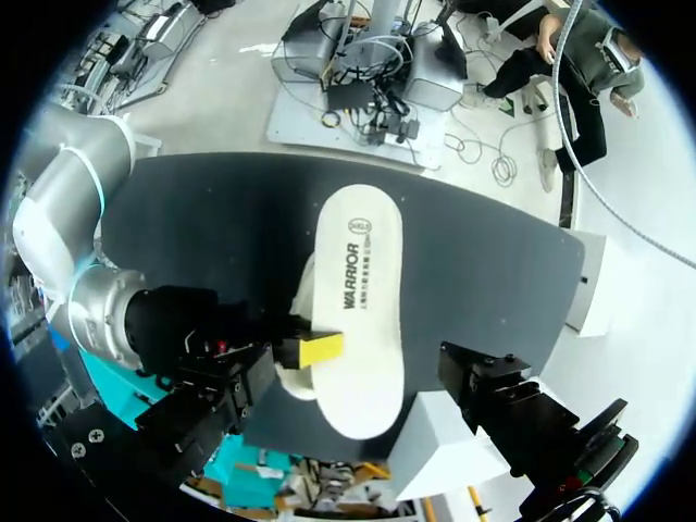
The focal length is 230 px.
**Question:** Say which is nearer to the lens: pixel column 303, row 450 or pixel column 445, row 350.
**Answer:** pixel column 445, row 350

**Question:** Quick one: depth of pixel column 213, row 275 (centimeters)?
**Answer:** 32.8

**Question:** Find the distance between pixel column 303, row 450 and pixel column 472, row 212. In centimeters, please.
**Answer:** 64.9

